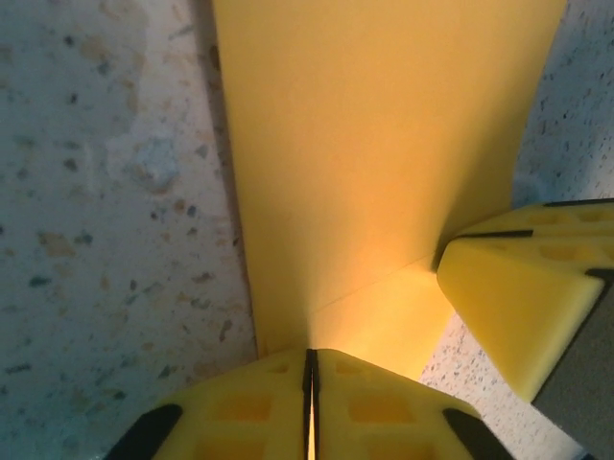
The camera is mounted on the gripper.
**how far apart the surface at [75, 379] and the surface at [516, 438]
Use metres. Return JSON.**
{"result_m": 0.260}

**Judging by depth only, is the surface at [270, 122] nearer to the viewer than the surface at [418, 172]? Return JSON.**
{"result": true}

**Estimate the real-world distance between the surface at [394, 137] and the surface at [603, 212]. Use metres. Return JSON.**
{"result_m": 0.070}

**farther from camera: the surface at [603, 212] than the surface at [394, 137]? Return JSON.**
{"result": true}

**I'd like the distance from the camera to the surface at [388, 420]. Use metres. Return JSON.**
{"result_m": 0.066}

**Ranking the surface at [75, 379] and the surface at [516, 438] by distance from the camera, which comes out farther? Return JSON.**
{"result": "surface at [516, 438]"}

